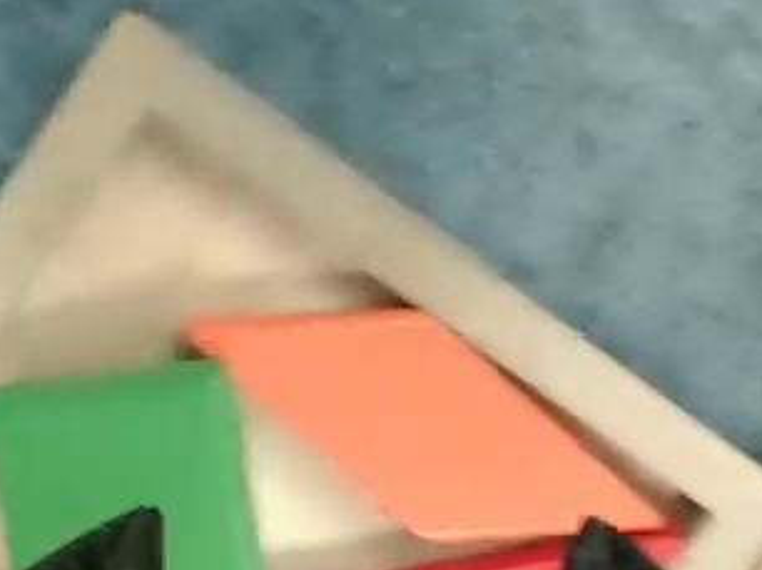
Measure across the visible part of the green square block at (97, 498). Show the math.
True span ≈ 3.5 cm
Edge pixels: (4, 510), (244, 480)
Span in pixels = √((244 - 4)² + (510 - 480)²) = 242 px
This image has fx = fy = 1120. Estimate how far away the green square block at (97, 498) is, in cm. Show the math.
Distance from the camera = focal length × true span / span in pixels = 1120 × 3.5 / 242 = 16.2 cm
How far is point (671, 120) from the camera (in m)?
0.163
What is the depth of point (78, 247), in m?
0.163
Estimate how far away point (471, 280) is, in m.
0.158
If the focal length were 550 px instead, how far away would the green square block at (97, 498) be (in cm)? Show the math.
Distance from the camera = focal length × true span / span in pixels = 550 × 3.5 / 242 = 8.0 cm
